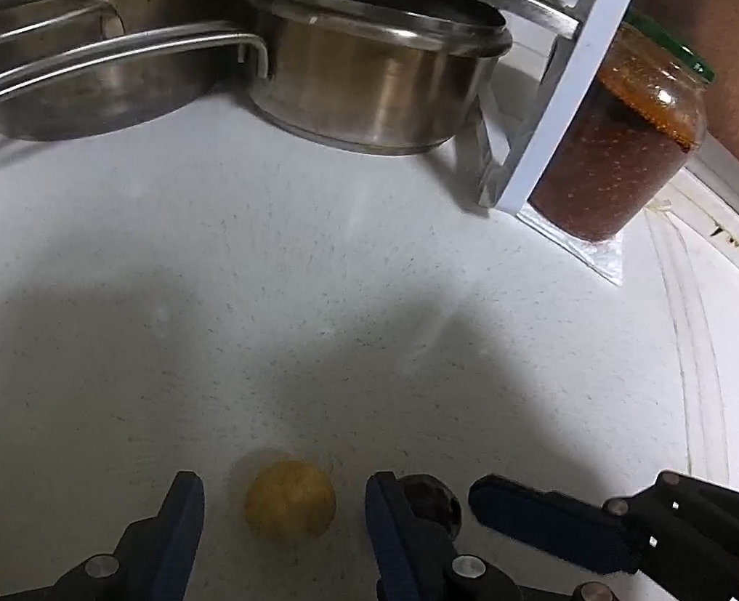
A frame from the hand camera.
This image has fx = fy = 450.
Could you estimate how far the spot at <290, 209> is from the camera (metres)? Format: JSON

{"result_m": 0.21}

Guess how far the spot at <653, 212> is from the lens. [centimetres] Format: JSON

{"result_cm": 34}

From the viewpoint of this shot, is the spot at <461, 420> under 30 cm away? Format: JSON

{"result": true}

